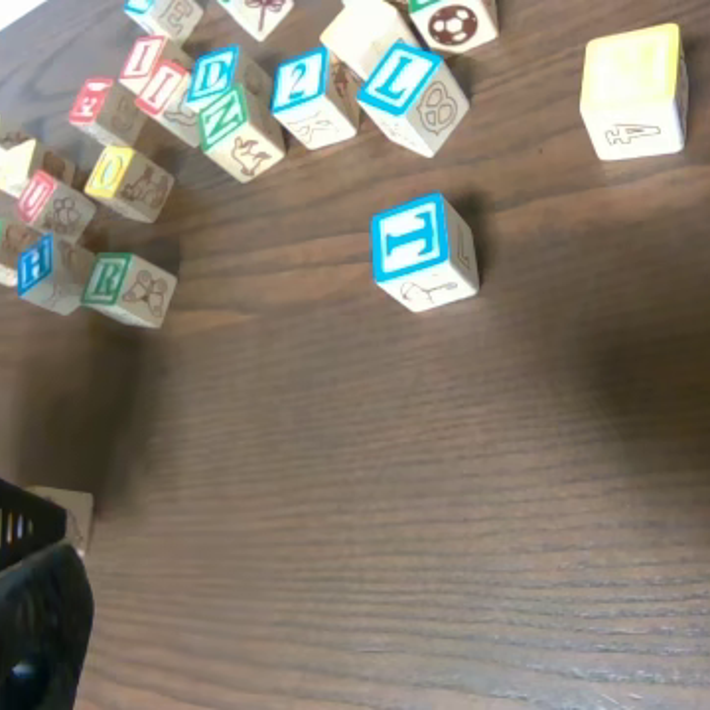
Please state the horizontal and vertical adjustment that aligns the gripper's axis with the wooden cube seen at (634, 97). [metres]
It's 0.077 metres to the right and 0.060 metres up.

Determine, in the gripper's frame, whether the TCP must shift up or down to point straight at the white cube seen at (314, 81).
In the gripper's frame, the vertical direction toward the white cube seen at (314, 81) is up.

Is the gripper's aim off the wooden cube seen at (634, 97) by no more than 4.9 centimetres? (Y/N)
N

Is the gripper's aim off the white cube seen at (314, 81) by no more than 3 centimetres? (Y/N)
N

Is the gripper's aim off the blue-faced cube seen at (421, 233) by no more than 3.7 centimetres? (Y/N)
Y

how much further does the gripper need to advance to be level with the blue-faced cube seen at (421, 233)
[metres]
The blue-faced cube seen at (421, 233): 0.157 metres.

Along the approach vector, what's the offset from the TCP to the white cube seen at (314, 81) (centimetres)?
I'd say 24.0 centimetres.

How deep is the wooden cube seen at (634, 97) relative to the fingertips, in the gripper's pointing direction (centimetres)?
Roughly 15.2 centimetres ahead of the tips.

